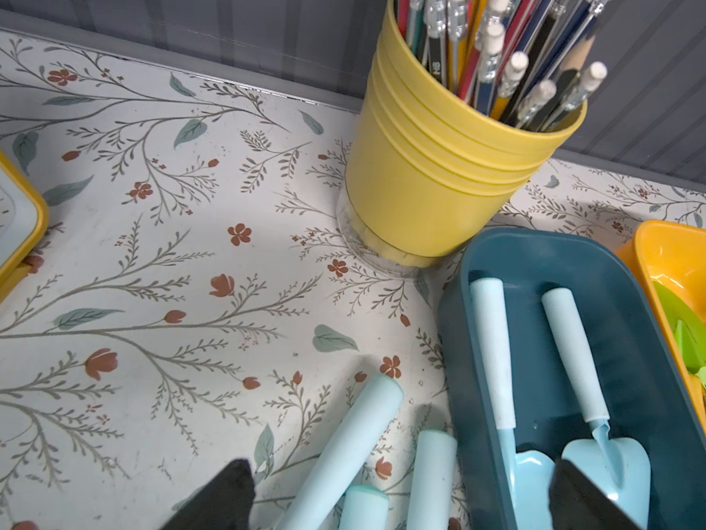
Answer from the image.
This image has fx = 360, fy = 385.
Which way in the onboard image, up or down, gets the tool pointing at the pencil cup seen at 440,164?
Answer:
Up.
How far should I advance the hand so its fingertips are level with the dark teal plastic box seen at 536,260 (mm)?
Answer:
About 207 millimetres.
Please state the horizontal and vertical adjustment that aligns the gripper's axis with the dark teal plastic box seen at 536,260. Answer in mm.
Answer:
Right: 114 millimetres, down: 38 millimetres.
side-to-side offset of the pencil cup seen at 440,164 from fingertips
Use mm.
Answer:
Right: 21 millimetres.
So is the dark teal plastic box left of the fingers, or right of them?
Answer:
Right.
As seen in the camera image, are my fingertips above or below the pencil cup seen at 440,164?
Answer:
Below.
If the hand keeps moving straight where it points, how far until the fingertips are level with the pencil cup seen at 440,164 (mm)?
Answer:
About 122 millimetres.
